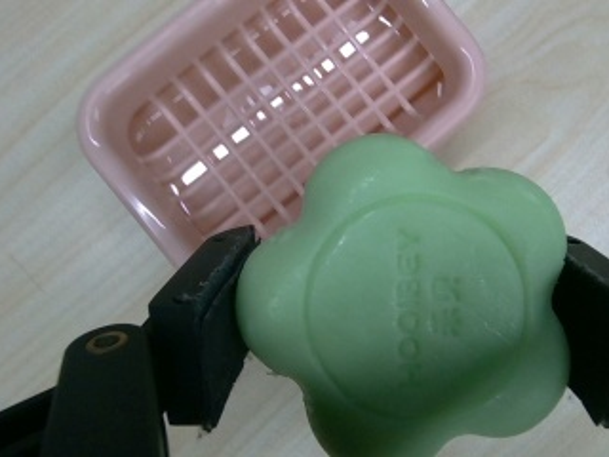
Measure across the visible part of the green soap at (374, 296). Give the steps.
Actual span ≈ 5.7 cm
Edge pixels: (238, 300), (550, 291)
Span in the image = sqrt((550 - 238)^2 + (300 - 291)^2) = 312 px
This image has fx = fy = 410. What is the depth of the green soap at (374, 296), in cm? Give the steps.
Depth = focal length * actual span / span in the image = 410 * 5.7 / 312 = 7.5 cm
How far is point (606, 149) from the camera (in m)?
0.169
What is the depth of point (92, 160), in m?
0.134
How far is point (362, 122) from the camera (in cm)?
15.9
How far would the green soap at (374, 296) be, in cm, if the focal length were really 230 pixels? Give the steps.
Depth = focal length * actual span / span in the image = 230 * 5.7 / 312 = 4.2 cm
